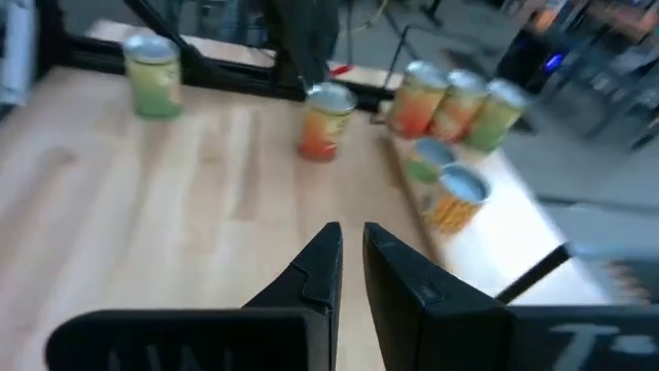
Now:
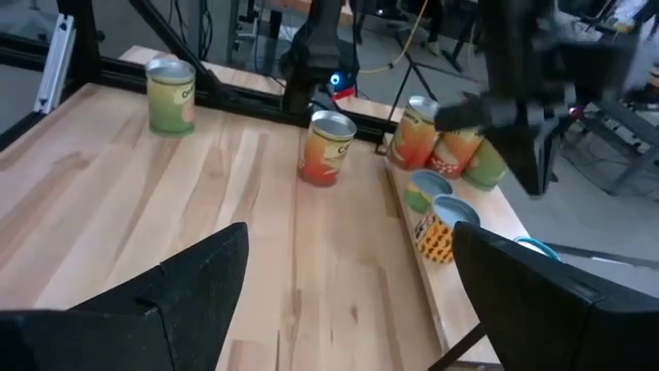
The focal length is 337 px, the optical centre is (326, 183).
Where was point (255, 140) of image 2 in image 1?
[247, 118]
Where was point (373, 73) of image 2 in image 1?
[351, 33]
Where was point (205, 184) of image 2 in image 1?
[203, 170]
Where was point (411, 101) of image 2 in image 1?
[409, 68]
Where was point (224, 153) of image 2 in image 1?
[217, 134]
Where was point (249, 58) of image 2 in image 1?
[222, 24]
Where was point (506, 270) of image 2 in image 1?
on the gripper
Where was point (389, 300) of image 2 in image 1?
hidden
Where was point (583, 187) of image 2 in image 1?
[563, 138]
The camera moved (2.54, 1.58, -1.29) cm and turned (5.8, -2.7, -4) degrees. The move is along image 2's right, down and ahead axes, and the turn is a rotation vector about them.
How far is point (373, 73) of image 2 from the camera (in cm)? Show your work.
Same point in image 1: (351, 33)
Lens distortion: small
With the camera's turn undone = (351, 33) rotated by (-5.8, 2.7, 4) degrees = (375, 74)
Disparity in x = 375 - 373 = 2 px, too small to triangulate
Depth ≈ 328.9 cm
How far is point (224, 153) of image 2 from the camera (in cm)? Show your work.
Same point in image 1: (217, 134)
Lens distortion: small
With the camera's turn undone = (217, 134) rotated by (-5.8, 2.7, 4) degrees = (238, 162)
Disparity in x = 238 - 224 = 14 px
Pixels from centre = 238 - 326 = -88 px
Depth = (focal length * move right - pixels from centre * move ahead) / disparity = (337 * 2.54 - (-88) * (-1.29)) / 14 = (855.98 - 113.52) / 14 = 742.46 / 14 = 53.0 cm
